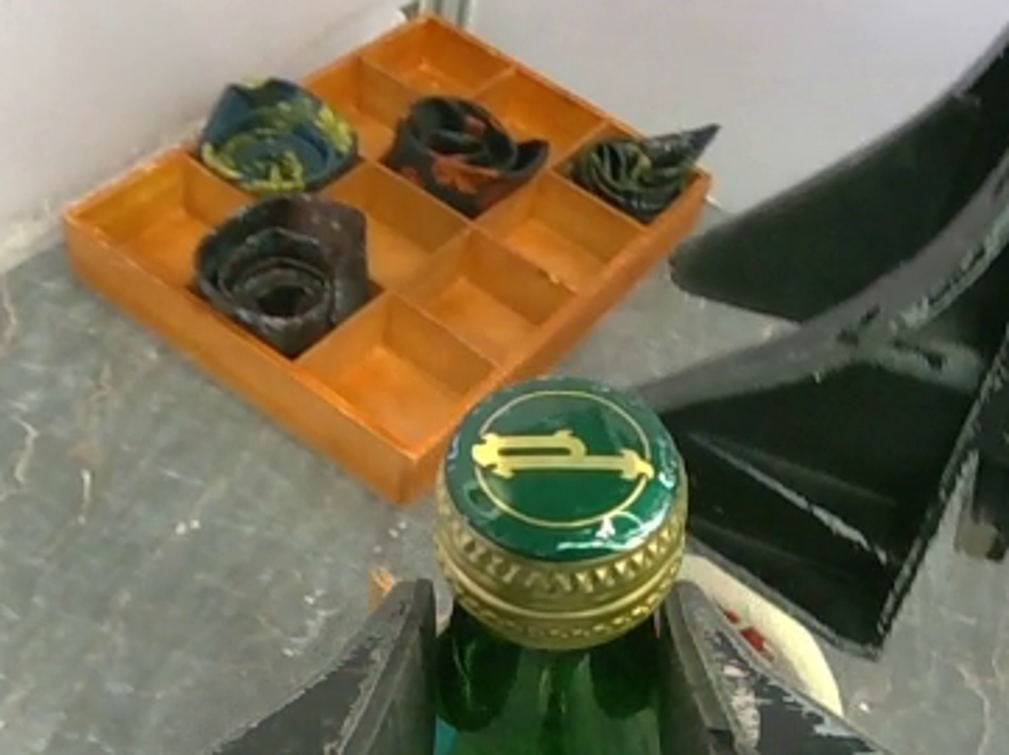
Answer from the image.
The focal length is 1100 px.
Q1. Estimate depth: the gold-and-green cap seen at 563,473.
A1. About 10.8 cm

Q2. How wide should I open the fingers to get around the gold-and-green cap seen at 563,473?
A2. About 2.5 cm

